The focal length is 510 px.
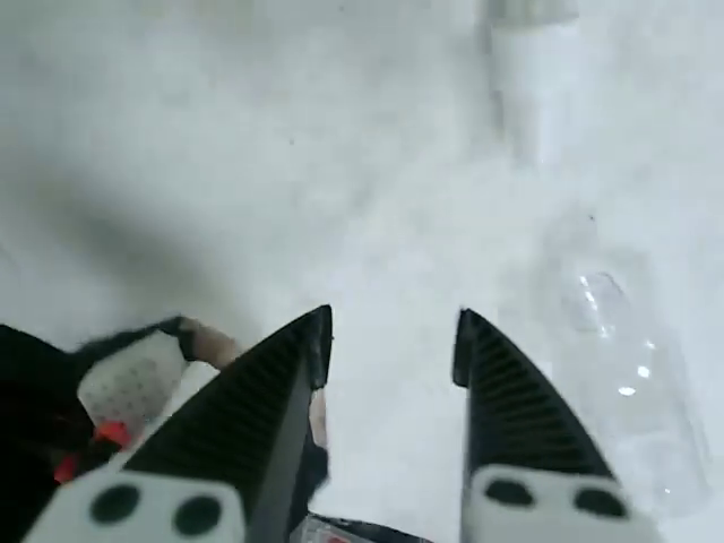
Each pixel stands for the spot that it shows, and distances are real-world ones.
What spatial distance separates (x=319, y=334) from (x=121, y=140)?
126 mm

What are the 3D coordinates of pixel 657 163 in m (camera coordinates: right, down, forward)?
(0.092, -0.035, 0.166)

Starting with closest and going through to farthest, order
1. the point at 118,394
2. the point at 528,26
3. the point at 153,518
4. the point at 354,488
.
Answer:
the point at 153,518
the point at 528,26
the point at 118,394
the point at 354,488

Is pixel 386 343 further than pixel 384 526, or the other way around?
pixel 384 526

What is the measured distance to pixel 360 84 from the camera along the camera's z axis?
0.169m

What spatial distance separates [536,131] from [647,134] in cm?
3.4

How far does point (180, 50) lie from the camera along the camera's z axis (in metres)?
0.174

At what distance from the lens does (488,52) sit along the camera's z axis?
0.515 feet

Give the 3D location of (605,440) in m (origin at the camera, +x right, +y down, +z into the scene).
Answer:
(0.104, 0.076, 0.230)

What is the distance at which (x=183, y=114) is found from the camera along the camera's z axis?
186mm

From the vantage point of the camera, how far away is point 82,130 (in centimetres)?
19.6

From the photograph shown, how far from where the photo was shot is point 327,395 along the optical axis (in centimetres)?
24.5

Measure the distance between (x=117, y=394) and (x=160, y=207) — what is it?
0.075 meters

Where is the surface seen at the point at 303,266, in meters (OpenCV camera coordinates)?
(-0.029, -0.002, 0.209)

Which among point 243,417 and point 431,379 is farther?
point 431,379

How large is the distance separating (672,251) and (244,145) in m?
0.158

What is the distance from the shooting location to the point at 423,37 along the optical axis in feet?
0.519

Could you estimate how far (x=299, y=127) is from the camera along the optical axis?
0.180m

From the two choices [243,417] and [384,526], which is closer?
[243,417]

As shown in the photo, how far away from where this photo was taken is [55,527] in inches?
2.65

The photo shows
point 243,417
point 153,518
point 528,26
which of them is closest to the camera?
point 153,518

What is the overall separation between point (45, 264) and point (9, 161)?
0.046m

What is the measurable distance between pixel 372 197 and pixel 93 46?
0.109m
